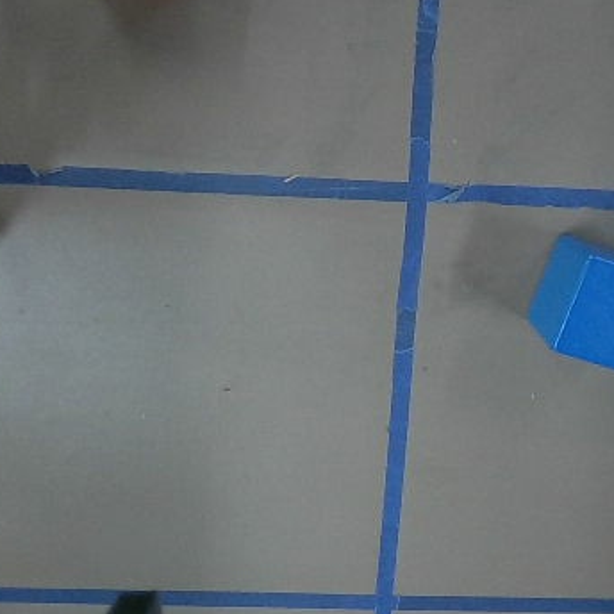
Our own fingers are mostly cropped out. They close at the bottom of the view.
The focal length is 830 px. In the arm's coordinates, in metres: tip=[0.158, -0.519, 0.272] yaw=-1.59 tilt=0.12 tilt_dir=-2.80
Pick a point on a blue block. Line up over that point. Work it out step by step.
Blue block: pixel (605, 304)
Going straight down, the gripper lands at: (349, 303)
Error right in the image ≈ 0.115 m
Error up in the image ≈ 0.007 m
Image right, in the arm's axes = (cos(yaw), sin(yaw)) = (cos(-1.59), sin(-1.59)) = (-0.019, -1.000)
Image up, in the arm's axes = (-sin(yaw), cos(yaw)) = (1.000, -0.019)
Move = error right × image right + error up × image up = 0.115 × (-0.019, -1.000) + 0.007 × (1.000, -0.019) = (0.005, -0.115) m
Goal = tip + move = (0.158, -0.519) + (0.005, -0.115) = (0.163, -0.634) m
Length of the move = √(0.005² + (-0.115)²) = 0.115 m
Lined up already (within 0.02 m)? 0.115 ≥ 0.02, so no
